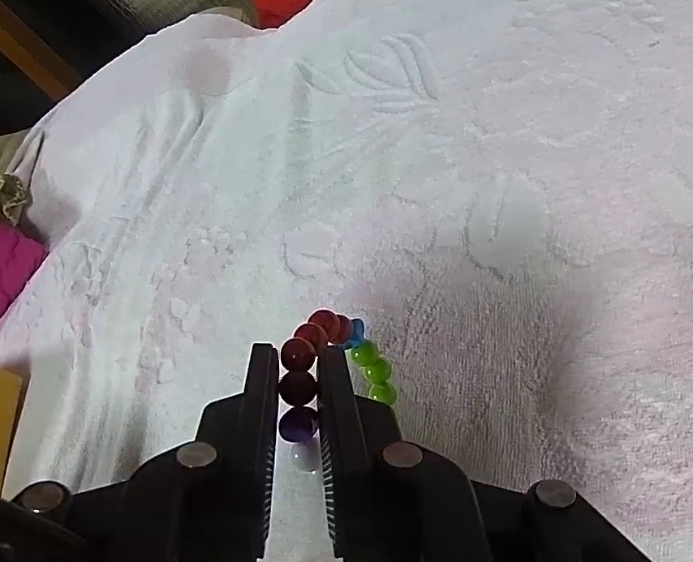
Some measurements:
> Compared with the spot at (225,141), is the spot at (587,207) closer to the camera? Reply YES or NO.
YES.
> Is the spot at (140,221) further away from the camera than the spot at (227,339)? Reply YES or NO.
YES.
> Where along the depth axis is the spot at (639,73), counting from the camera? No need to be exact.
Around 23 centimeters.
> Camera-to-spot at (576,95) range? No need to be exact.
Around 25 centimeters.
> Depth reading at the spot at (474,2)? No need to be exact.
Around 36 centimeters.
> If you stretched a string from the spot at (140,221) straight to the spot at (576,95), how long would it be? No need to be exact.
Around 40 centimeters.
